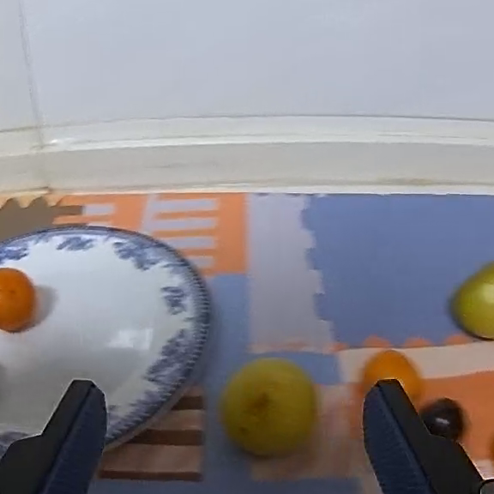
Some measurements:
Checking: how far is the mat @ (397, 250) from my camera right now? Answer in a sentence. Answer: The distance between the lens and the mat is 38.9 cm.
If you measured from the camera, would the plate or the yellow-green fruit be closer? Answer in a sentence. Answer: Of the yellow-green fruit and the plate, the one nearer the lens is the yellow-green fruit.
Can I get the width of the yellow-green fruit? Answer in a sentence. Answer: To fit around the yellow-green fruit, the fingers should spread 4.6 cm.
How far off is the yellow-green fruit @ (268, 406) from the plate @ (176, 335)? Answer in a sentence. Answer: The segment joining the plate and the yellow-green fruit has a length of 9.8 cm.
